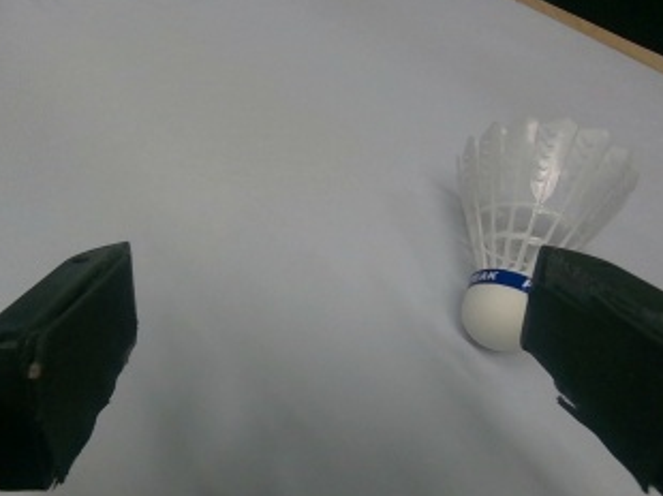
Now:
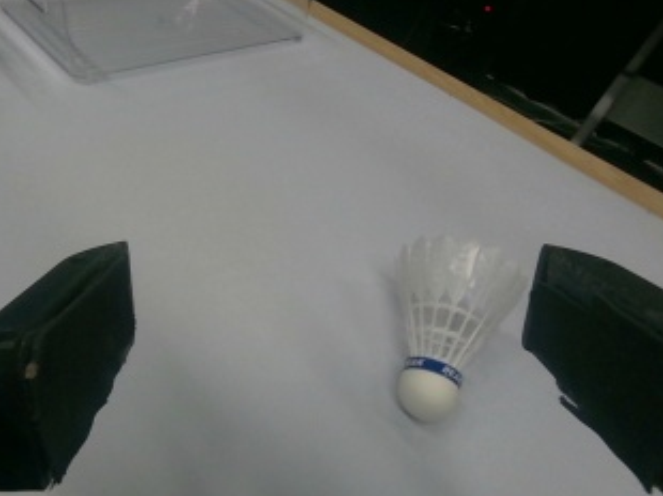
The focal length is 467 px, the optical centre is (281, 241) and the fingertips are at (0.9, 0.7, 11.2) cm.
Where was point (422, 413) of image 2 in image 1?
[493, 340]
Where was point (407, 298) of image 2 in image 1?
[474, 201]
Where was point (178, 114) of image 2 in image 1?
[197, 16]
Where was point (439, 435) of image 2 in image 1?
[511, 365]
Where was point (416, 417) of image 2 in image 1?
[484, 346]
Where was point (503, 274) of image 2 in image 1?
[608, 164]
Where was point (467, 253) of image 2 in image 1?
[557, 138]
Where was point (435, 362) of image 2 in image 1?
[513, 275]
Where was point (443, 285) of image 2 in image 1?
[524, 180]
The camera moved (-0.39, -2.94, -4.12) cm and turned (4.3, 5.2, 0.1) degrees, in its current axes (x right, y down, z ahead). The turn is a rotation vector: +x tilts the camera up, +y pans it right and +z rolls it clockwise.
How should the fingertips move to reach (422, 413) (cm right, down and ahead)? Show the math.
In image 1: (493, 340)
Lens distortion: small
Corrected for the turn = (493, 340) rotated by (-4.3, -5.2, -0.1) degrees = (447, 373)
Parallax in y = 373 - 413 = -40 px
Pixels from centre = 373 - 241 = 132 px
Depth = (focal length × move down - pixels from centre × move ahead) / parallax = (467 × (-2.94) - 132 × (-4.12)) / (-40) = (-1372.98 - (-543.84)) / (-40) = -829.14 / (-40) = 20.7 cm
Right of the camera = (x - centre x) × depth / focal length = (422 - 281) × 20.7 / 467 = 6.2 cm
Down from the camera = (y - centre y) × depth / focal length = (413 - 241) × 20.7 / 467 = 7.6 cm
From the fingertips = (right, down, depth) - fingertips = (6.2, 7.6, 20.7) - (0.9, 0.7, 11.2) = (5.3, 6.9, 9.5) cm
Between the fingers? no
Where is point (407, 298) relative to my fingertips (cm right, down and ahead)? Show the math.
In image 1: (474, 201)
Lens distortion: small
Corrected for the turn = (474, 201) rotated by (-4.3, -5.2, -0.1) degrees = (425, 237)
Parallax in y = 237 - 298 = -61 px
Pixels from centre = 237 - 241 = -4 px
Depth = (focal length × move down - pixels from centre × move ahead) / parallax = (467 × (-2.94) - (-4) × (-4.12)) / (-61) = (-1372.98 - 16.48) / (-61) = -1389.46 / (-61) = 22.8 cm
Right of the camera = (x - centre x) × depth / focal length = (407 - 281) × 22.8 / 467 = 6.2 cm
Down from the camera = (y - centre y) × depth / focal length = (298 - 241) × 22.8 / 467 = 2.8 cm
From the fingertips = (right, down, depth) - fingertips = (6.2, 2.8, 22.8) - (0.9, 0.7, 11.2) = (5.3, 2.1, 11.6) cm
Between the fingers? no
